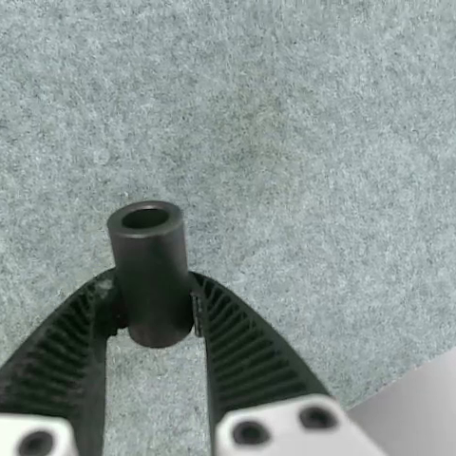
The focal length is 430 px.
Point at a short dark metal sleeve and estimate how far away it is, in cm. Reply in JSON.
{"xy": [151, 247], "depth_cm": 11.3}
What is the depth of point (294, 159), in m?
0.30
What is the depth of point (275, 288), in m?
0.30
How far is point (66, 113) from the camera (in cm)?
25.4
